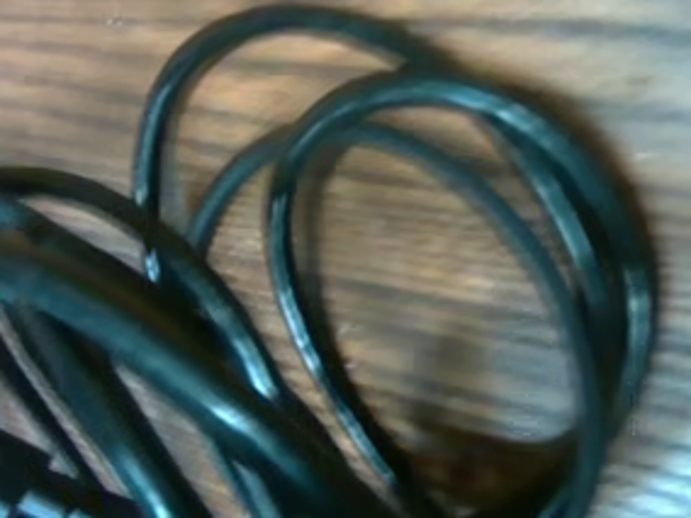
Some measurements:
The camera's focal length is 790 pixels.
point <208, 186> vs point <570, 261> nearer camera - point <570, 261>
camera depth of point <161, 404> - 7.0 inches
camera range to point <59, 62> - 6.4 inches
